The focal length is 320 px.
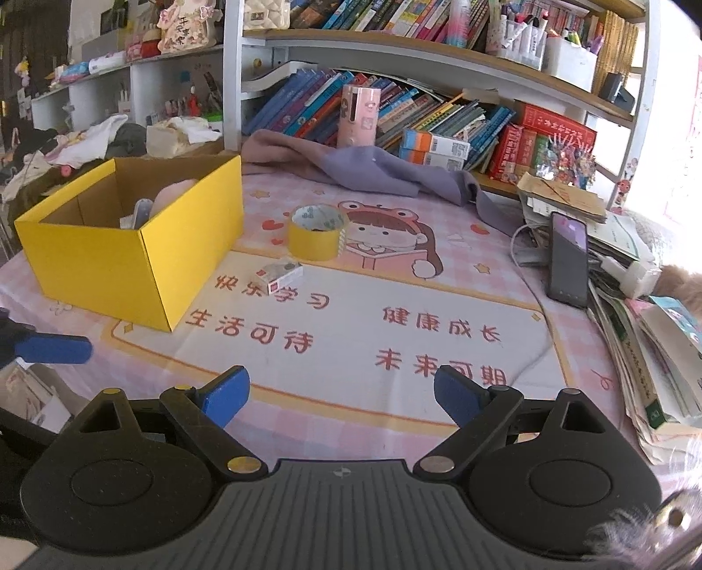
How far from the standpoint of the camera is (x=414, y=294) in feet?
1.266

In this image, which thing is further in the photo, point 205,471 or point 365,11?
point 365,11

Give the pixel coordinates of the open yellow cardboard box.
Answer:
(132,259)

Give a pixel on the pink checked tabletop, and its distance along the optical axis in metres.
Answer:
(307, 421), 0.247 metres

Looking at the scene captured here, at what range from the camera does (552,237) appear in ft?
1.437

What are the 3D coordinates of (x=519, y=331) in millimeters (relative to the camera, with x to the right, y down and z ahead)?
(215, 47, 349)

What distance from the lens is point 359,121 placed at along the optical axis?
62.3 centimetres

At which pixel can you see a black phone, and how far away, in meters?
(568, 259), 0.417 meters

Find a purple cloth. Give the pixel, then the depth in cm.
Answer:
[373,171], 59.9 cm

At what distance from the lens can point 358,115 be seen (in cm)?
61.1

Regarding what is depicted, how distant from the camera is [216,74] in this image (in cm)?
85.7

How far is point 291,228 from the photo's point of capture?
41.6cm

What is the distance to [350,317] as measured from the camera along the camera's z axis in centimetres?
34.5

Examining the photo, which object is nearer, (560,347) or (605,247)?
(560,347)

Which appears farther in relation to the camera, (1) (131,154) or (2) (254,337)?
(1) (131,154)

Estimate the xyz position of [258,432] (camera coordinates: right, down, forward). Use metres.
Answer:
(-0.063, 0.111, 0.237)

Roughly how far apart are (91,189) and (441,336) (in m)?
0.518

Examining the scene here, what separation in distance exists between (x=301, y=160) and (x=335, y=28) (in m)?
0.345

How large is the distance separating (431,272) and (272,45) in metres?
0.715

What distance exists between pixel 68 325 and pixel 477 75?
3.235 ft

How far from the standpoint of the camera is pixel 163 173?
410 mm
